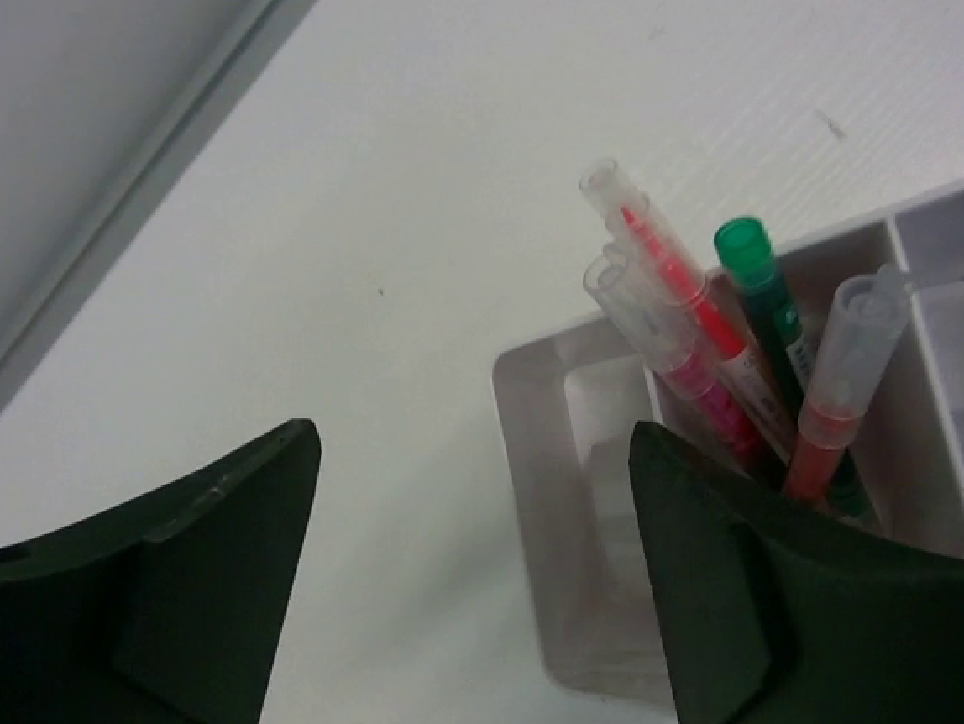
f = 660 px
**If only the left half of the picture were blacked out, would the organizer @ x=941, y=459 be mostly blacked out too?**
no

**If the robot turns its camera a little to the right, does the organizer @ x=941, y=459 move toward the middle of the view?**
yes

